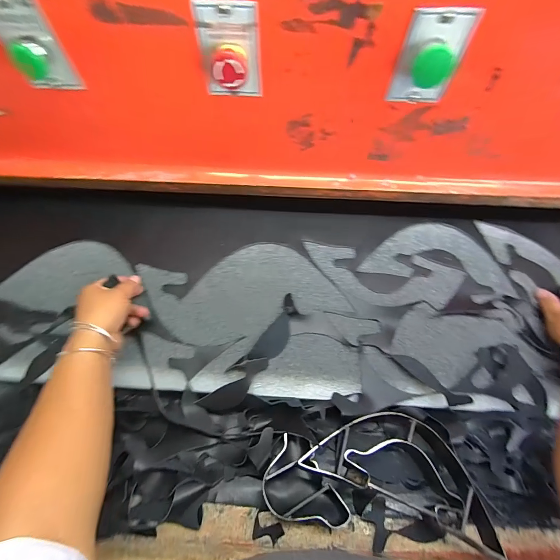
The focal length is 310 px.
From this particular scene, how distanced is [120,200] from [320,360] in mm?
428

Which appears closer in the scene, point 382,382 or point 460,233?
point 382,382

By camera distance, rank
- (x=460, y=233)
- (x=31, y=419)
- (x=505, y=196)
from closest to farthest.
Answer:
1. (x=31, y=419)
2. (x=505, y=196)
3. (x=460, y=233)

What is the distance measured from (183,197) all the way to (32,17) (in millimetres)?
259

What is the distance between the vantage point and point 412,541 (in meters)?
0.379

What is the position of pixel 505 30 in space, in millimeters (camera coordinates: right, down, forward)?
(221, -240, 341)

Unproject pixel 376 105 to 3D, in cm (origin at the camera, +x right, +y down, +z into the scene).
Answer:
(11.7, -20.8, 41.2)

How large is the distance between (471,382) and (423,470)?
14.7cm

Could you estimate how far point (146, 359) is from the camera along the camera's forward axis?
454 millimetres

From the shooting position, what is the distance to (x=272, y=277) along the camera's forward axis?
0.516 meters

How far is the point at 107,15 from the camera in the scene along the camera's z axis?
1.114 feet

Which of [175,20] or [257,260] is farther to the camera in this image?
[257,260]

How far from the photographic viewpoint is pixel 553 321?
46.0 centimetres

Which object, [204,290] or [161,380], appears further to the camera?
[204,290]

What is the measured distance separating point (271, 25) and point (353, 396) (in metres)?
0.442

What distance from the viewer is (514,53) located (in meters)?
0.356

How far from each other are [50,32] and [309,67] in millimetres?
276

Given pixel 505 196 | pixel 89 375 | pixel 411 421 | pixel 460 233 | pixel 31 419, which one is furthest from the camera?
pixel 460 233

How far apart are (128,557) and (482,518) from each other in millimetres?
441

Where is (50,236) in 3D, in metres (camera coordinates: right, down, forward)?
(-0.382, -0.069, 0.530)

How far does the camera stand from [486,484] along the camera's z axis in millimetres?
408

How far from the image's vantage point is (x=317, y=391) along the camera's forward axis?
44.3cm

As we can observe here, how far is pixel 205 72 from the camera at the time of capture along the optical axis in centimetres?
38.6
